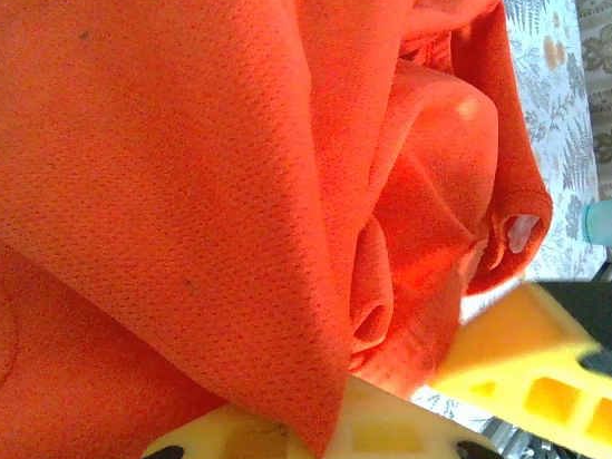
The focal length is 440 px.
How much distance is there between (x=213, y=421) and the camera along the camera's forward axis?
7.1 centimetres

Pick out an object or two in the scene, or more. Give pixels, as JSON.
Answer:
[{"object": "t-shirt", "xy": [197, 182]}]

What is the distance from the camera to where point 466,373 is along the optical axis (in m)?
0.103

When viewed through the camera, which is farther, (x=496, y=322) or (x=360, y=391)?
(x=496, y=322)

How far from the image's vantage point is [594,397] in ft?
0.299

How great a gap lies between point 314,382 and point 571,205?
0.585 m

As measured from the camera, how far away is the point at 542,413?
97mm

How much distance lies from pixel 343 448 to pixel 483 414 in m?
0.363

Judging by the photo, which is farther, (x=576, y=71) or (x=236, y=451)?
(x=576, y=71)

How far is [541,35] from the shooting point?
494 mm

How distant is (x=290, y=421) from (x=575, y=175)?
617 millimetres

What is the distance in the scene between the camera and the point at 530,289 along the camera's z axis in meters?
0.114

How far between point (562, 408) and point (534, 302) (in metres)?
0.025

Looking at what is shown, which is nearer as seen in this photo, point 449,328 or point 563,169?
point 449,328

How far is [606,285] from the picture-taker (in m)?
0.123

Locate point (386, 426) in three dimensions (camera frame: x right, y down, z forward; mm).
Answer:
(13, 32, 70)

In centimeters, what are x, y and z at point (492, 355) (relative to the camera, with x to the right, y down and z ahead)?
(4.4, 3.0, 10.1)

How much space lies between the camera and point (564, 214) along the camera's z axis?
1.726ft
